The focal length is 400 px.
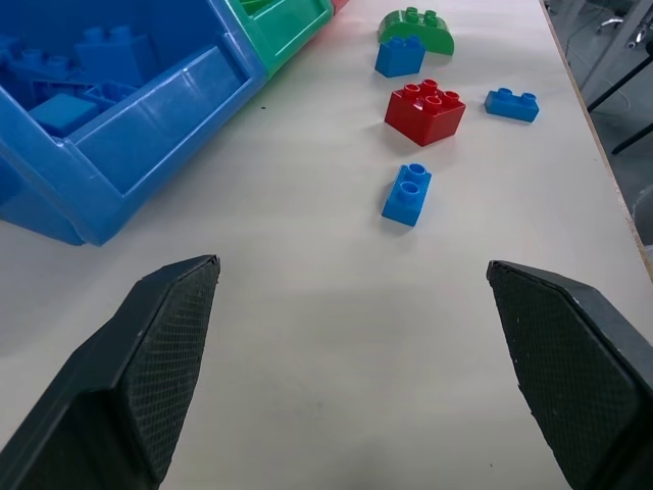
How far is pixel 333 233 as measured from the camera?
172 mm

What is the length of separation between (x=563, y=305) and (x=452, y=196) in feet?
0.441

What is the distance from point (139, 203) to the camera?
12.9 cm

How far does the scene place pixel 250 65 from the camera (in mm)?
186

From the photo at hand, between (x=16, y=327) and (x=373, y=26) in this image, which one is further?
(x=373, y=26)

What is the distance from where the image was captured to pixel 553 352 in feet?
0.246

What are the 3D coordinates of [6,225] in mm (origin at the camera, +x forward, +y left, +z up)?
(153, 123, 8)

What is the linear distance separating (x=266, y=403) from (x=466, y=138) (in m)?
0.197

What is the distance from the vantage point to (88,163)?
0.378 ft

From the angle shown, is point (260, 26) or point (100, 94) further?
point (260, 26)

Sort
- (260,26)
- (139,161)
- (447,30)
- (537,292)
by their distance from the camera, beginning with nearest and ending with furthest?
1. (537,292)
2. (139,161)
3. (260,26)
4. (447,30)

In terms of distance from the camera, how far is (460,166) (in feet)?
0.727

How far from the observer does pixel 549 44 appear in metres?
0.382

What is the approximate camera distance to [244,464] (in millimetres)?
105

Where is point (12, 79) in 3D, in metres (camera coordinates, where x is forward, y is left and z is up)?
(0.206, 0.163, 0.087)

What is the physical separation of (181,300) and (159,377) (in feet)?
0.050

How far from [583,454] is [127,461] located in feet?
0.244

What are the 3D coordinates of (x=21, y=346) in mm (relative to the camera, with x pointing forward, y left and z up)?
(124, 95, -31)

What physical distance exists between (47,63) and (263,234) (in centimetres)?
15.4

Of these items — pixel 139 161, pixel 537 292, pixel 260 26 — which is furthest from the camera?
pixel 260 26

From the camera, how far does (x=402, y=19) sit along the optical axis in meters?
0.320

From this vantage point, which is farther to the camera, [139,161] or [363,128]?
[363,128]
